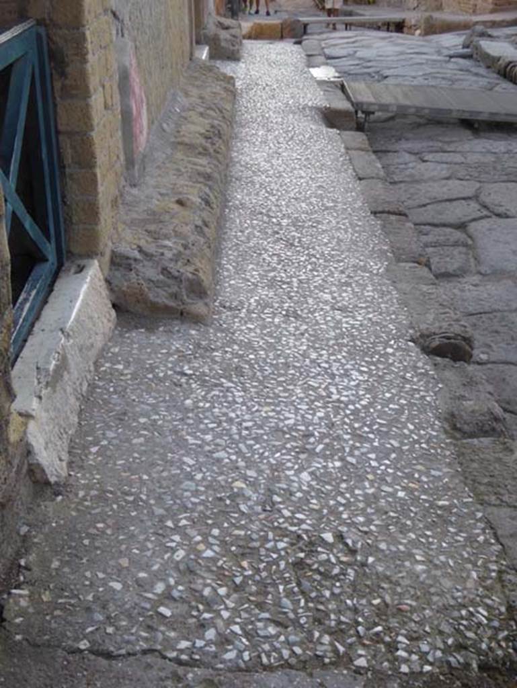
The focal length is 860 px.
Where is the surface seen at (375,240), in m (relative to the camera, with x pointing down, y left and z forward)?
(-0.45, -0.51, 3.78)

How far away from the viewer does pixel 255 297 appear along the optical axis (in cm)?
309

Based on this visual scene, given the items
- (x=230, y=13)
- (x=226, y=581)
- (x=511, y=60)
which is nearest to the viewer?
(x=226, y=581)

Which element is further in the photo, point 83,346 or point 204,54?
point 204,54

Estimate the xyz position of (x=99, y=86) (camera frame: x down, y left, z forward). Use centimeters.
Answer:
(-80, 49, 266)

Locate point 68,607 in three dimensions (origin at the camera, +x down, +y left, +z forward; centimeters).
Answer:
(50, 36, 163)

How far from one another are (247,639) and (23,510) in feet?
1.85

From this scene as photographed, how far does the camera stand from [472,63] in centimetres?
953

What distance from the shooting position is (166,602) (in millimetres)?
1675

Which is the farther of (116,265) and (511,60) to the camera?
(511,60)

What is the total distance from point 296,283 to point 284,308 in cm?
26

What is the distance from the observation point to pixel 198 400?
7.72 feet

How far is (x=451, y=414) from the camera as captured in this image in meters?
2.42

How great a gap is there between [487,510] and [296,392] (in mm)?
659

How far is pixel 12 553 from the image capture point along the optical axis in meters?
1.72

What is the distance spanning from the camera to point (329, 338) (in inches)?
111

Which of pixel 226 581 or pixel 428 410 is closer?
pixel 226 581

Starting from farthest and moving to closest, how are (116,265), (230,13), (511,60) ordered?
(230,13) > (511,60) > (116,265)

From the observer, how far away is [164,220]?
3.17m

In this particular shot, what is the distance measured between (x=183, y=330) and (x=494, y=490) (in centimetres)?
111

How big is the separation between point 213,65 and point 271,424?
16.4 feet

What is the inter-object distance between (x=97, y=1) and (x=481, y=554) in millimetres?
1938

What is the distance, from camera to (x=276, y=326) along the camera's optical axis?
288 cm
